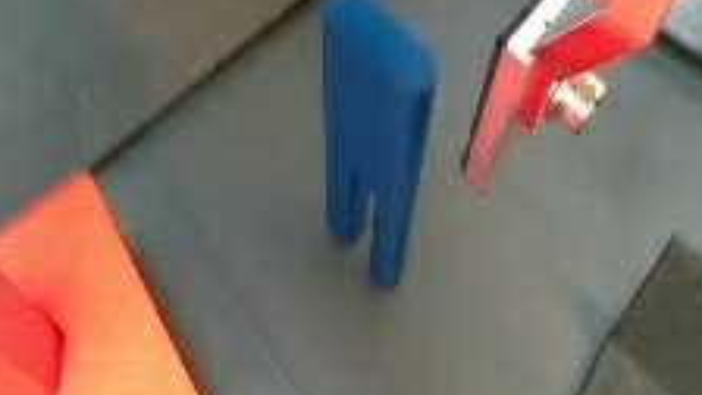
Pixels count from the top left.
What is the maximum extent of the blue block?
about 97 mm
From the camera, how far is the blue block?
about 141 mm
